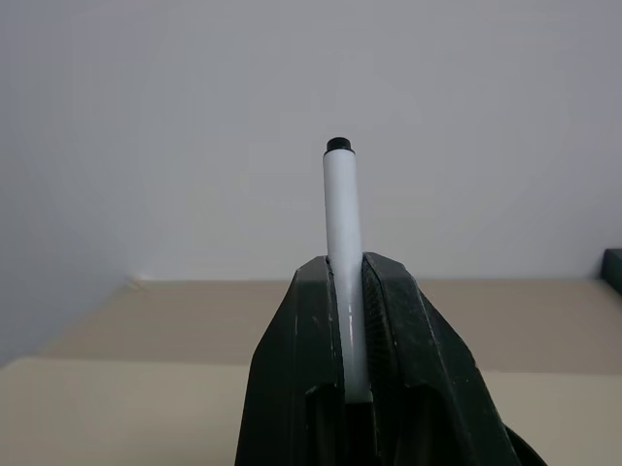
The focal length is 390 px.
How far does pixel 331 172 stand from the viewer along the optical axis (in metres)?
0.102

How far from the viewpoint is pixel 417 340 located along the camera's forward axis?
6.2 centimetres

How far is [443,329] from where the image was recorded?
0.065 meters

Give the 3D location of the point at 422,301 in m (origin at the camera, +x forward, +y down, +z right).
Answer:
(0.069, 0.012, 0.020)

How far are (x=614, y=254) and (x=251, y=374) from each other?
1.957 ft

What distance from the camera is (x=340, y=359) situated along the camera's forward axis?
0.062m

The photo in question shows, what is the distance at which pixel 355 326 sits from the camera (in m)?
0.081

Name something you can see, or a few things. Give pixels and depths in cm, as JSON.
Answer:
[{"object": "white marker", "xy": [344, 252], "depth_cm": 9.1}]

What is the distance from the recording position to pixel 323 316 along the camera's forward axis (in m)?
0.068

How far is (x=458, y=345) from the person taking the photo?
63 millimetres

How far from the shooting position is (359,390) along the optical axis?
7.4 cm

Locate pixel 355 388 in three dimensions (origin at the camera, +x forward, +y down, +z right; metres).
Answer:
(0.074, 0.030, 0.009)

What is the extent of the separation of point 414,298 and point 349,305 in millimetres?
18
